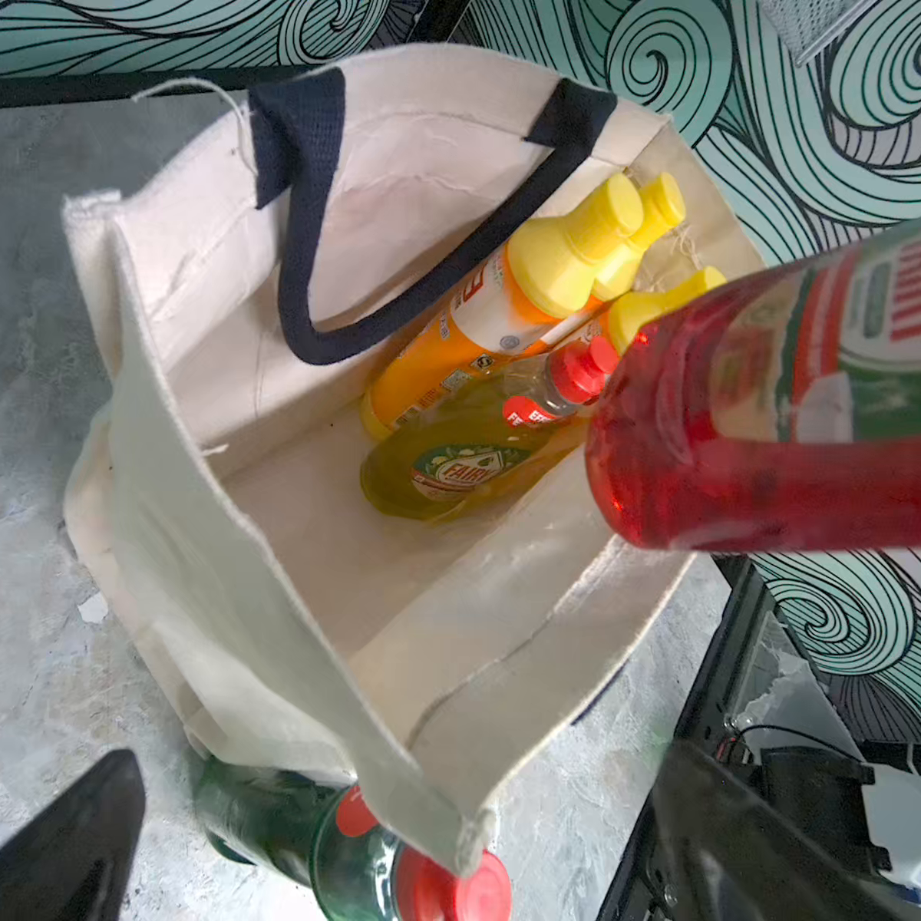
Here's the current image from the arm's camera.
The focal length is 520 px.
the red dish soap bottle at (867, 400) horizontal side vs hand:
right
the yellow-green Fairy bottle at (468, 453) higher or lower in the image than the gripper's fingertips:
higher
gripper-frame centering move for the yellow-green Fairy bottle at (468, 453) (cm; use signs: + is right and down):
4, 5
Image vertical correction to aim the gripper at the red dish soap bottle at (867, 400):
up
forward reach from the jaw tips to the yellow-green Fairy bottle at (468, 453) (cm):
23
